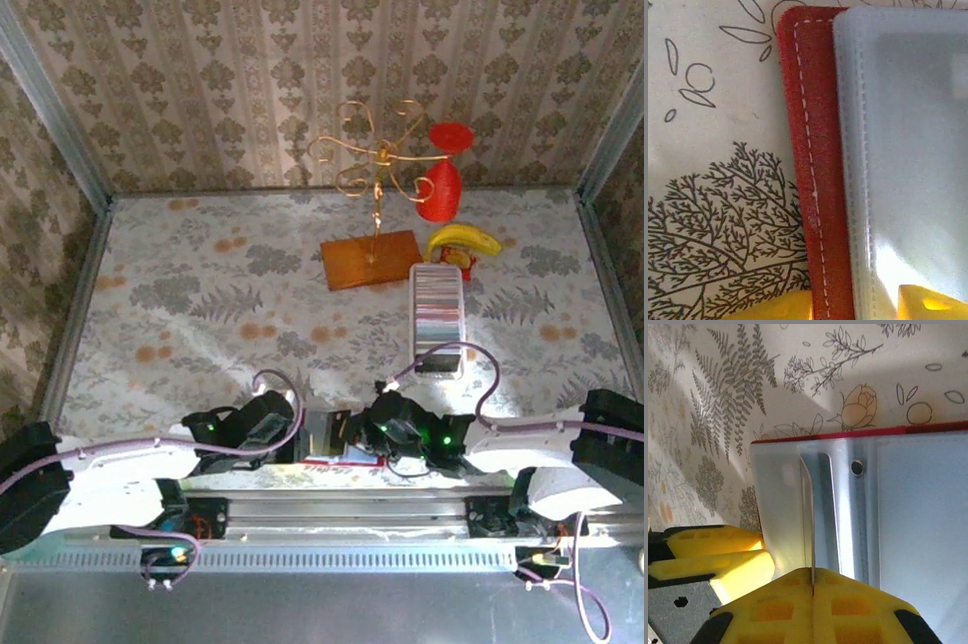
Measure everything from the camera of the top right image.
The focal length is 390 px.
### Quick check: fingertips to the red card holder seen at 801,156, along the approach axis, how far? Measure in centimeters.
0.5 centimetres

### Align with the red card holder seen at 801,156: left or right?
Left

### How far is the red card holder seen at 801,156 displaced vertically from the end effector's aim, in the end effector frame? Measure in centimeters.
Up by 3.8 centimetres

